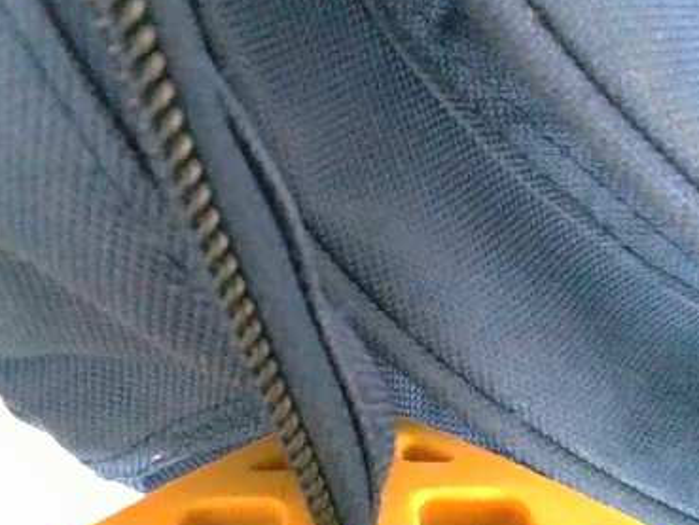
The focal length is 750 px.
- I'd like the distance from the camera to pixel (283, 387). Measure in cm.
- ~6.6 centimeters
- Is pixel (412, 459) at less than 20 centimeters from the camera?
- yes
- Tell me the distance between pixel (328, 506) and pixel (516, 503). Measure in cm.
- ~1.8 centimeters
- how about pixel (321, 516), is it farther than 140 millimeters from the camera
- no
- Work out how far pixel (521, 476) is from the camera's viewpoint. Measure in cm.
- ~7.7 centimeters
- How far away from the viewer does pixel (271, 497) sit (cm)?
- ~7.5 centimeters
